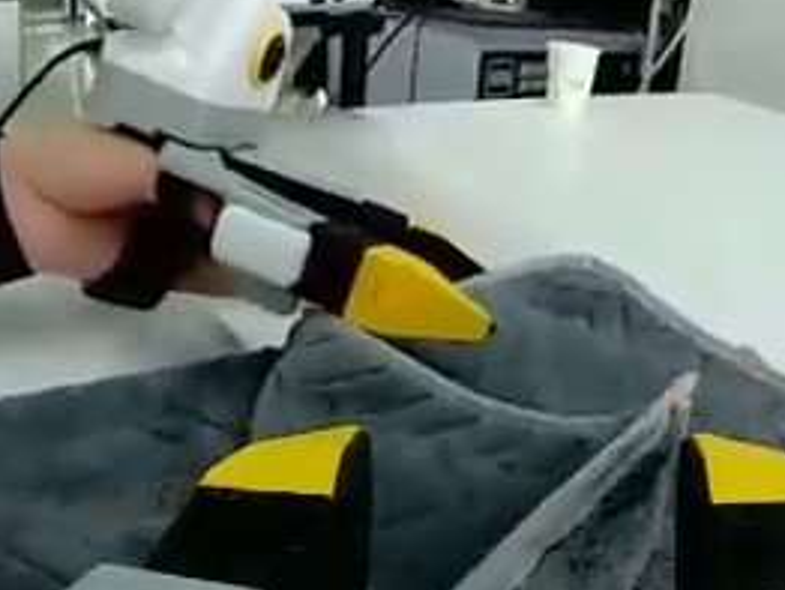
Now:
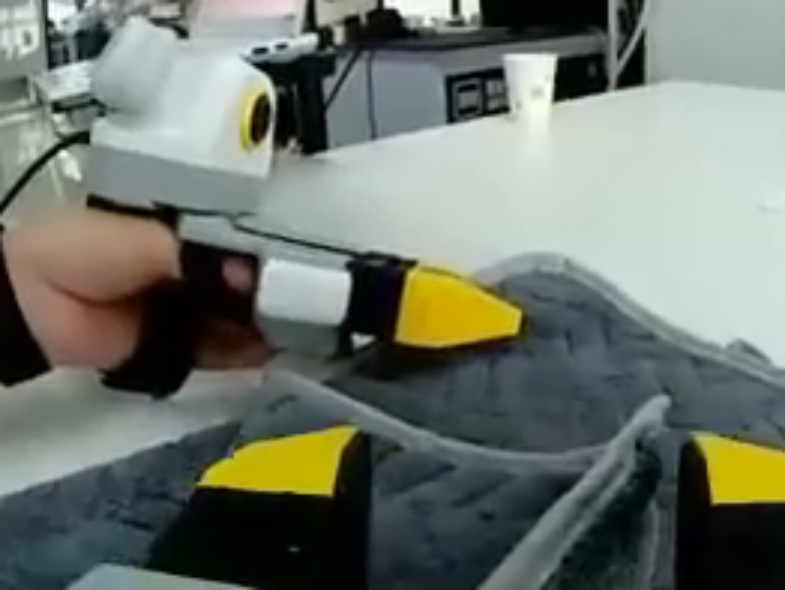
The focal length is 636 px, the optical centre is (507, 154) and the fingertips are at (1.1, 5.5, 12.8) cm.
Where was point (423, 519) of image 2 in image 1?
[450, 464]
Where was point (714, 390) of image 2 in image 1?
[720, 387]
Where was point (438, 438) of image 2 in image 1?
[467, 391]
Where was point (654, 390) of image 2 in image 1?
[678, 371]
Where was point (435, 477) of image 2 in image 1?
[460, 426]
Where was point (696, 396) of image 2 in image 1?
[704, 390]
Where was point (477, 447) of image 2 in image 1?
[503, 404]
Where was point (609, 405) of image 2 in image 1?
[629, 382]
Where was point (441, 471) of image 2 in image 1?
[466, 422]
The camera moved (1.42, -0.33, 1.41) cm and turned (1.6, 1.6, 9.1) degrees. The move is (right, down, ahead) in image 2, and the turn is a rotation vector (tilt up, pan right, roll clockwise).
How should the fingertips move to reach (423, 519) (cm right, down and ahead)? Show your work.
In image 1: (450, 464)
Lens distortion: too large to triangulate
Depth by eye ≈ 15.3 cm
Right of the camera ≈ -2.3 cm
Down from the camera ≈ 10.1 cm
From the fingertips = (right, down, depth) - fingertips = (-2.3, 10.1, 15.3) - (1.1, 5.5, 12.8) = (-3.4, 4.6, 2.5) cm
Between the fingers? no
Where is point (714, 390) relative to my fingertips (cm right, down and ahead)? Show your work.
In image 1: (720, 387)
Lens distortion: too large to triangulate
Depth by eye ≈ 20.7 cm
Right of the camera ≈ 7.4 cm
Down from the camera ≈ 8.4 cm
From the fingertips = (right, down, depth) - fingertips = (7.4, 8.4, 20.7) - (1.1, 5.5, 12.8) = (6.3, 2.9, 7.9) cm
Between the fingers? no
